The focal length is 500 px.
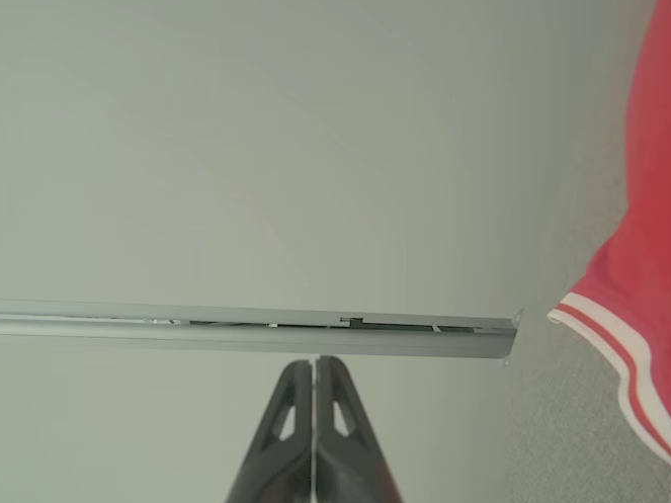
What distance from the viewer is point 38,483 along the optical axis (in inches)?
32.28

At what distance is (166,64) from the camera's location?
591mm

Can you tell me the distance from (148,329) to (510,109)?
56.7cm

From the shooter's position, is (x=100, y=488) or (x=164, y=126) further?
(x=100, y=488)

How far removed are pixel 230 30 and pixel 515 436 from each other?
0.507m

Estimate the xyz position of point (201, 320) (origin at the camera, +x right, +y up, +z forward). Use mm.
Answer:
(-201, -105, 740)

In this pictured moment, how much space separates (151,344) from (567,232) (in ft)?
1.860

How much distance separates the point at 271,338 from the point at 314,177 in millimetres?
245

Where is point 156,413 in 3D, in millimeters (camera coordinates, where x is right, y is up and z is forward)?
(-277, -251, 744)

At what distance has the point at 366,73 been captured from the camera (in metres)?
0.593

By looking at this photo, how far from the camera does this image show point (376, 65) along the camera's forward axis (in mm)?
588

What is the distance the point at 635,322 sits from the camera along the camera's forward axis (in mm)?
183

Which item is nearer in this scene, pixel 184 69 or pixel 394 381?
pixel 184 69

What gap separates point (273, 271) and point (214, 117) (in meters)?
0.223

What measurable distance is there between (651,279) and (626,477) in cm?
13.7

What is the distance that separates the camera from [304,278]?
71.8cm

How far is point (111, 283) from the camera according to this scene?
0.720 m

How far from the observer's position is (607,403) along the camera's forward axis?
10.52 inches

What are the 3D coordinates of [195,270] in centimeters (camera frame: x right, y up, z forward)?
(-20.1, -2.9, 71.3)

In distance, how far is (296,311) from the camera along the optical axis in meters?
0.734

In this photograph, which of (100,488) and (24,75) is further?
(100,488)
